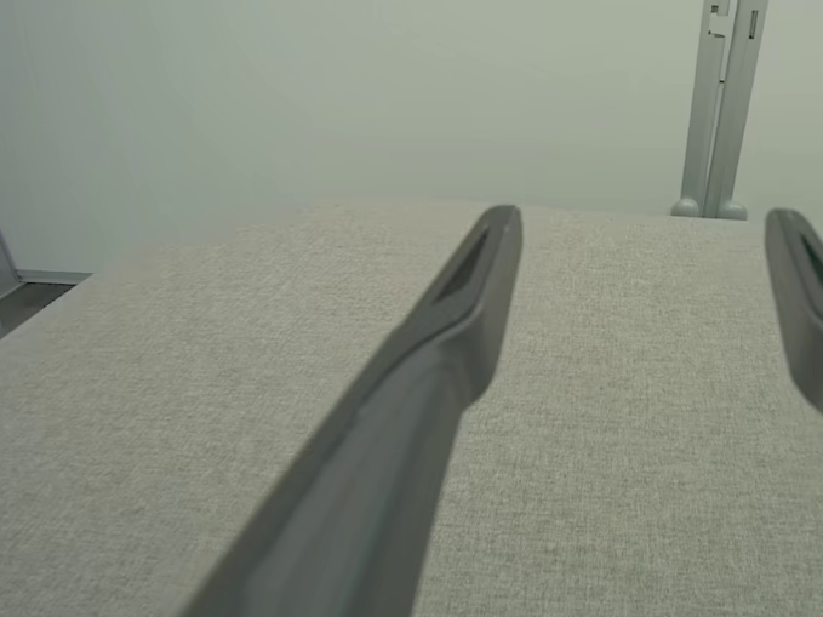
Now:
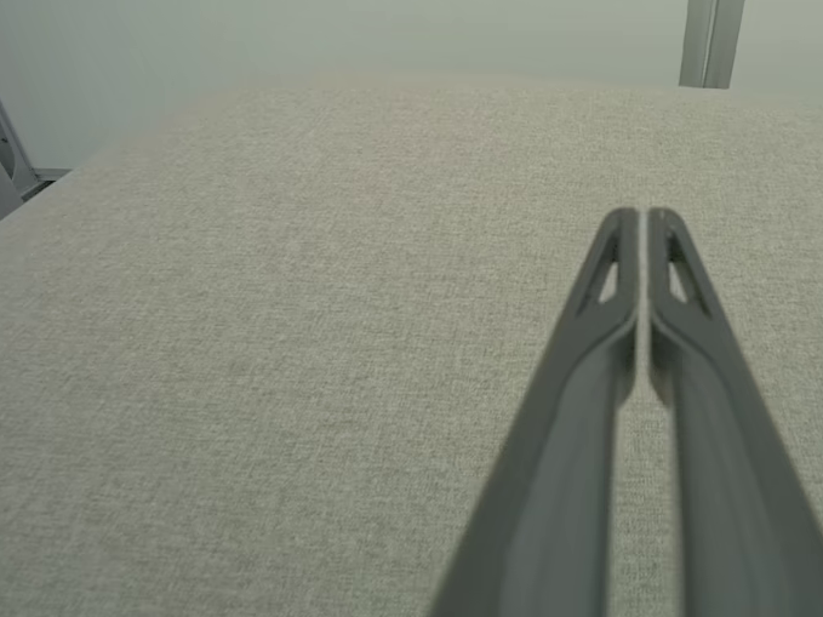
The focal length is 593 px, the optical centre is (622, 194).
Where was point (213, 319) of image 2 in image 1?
[145, 547]
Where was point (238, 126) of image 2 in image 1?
[210, 274]
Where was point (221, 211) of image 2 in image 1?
[174, 391]
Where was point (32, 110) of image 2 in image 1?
[20, 211]
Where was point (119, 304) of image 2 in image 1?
[45, 520]
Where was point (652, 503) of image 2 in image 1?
out of view
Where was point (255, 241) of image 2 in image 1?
[205, 436]
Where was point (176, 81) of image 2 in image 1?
[168, 186]
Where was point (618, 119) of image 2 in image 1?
[615, 269]
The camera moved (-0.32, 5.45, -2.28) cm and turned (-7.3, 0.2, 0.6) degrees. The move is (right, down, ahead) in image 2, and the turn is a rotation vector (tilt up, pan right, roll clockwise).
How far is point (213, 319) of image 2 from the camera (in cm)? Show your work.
Match in image 1: (145, 547)
Lens distortion: too large to triangulate
Depth by eye ≈ 25.6 cm
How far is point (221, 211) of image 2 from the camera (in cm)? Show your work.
Match in image 1: (174, 391)
Lens distortion: too large to triangulate
Depth by eye ≈ 32.2 cm
